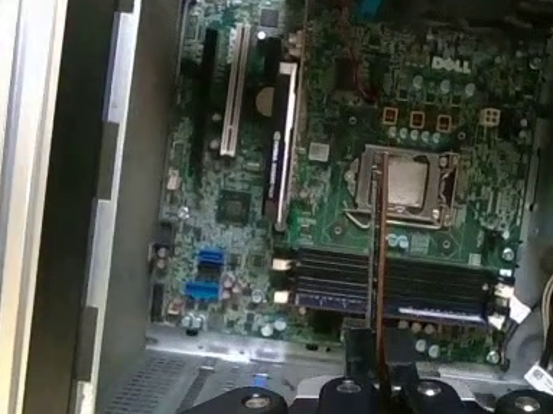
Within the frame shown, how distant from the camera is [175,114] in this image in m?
0.39

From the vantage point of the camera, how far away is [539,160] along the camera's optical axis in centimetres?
38.1

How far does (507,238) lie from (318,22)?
0.645 feet

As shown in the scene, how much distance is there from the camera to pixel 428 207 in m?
0.38

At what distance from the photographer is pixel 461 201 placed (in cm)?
38.2

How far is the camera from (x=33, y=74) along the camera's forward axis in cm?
41.0

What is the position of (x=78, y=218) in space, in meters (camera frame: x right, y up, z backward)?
(-0.080, -0.005, -0.240)

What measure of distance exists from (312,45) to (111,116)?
18.3cm

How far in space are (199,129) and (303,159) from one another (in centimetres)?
7.2

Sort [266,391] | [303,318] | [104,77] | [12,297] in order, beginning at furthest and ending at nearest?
1. [12,297]
2. [303,318]
3. [104,77]
4. [266,391]

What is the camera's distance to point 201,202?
0.39 metres

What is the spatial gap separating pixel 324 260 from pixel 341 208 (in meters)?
0.04

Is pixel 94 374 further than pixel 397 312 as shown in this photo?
No

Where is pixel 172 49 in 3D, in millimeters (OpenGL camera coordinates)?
(-68, 103, -380)

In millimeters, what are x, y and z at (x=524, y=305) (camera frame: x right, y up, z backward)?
(175, -69, -388)

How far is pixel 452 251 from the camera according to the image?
0.39 m

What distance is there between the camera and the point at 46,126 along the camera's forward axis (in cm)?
41.2

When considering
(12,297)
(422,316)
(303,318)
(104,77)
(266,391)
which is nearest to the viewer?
(266,391)

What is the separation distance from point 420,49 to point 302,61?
10.7 cm

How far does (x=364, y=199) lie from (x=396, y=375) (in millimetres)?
256

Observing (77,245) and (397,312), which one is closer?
(77,245)

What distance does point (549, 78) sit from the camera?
37.8cm

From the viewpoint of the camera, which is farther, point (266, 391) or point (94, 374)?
point (94, 374)
